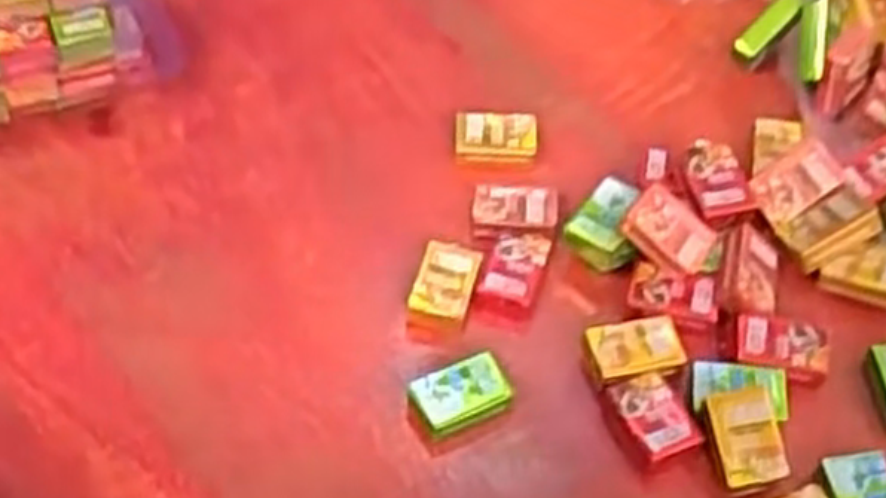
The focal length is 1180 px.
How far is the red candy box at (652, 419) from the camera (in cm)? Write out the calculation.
Edge pixels: (630, 378), (674, 457)
Real size ≈ 2.4 cm
Apparent size = √((674 - 630)² + (457 - 378)²) = 90 px
Depth = focal length · real size / apparent size = 1180 · 2.4 / 90 = 31.5 cm
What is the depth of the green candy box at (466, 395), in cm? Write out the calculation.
Edge pixels: (411, 415), (508, 375)
Real size ≈ 2.8 cm
Apparent size = √((508 - 411)² + (415 - 375)²) = 105 px
Depth = focal length · real size / apparent size = 1180 · 2.8 / 105 = 31.5 cm
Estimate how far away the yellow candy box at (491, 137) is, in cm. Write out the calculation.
Edge pixels: (453, 136), (539, 139)
Real size ≈ 2.7 cm
Apparent size = √((539 - 453)² + (139 - 136)²) = 86 px
Depth = focal length · real size / apparent size = 1180 · 2.7 / 86 = 37.0 cm
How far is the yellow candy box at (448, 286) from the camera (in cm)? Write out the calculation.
Edge pixels: (455, 243), (432, 319)
Real size ≈ 2.3 cm
Apparent size = √((455 - 432)² + (319 - 243)²) = 79 px
Depth = focal length · real size / apparent size = 1180 · 2.3 / 79 = 34.4 cm
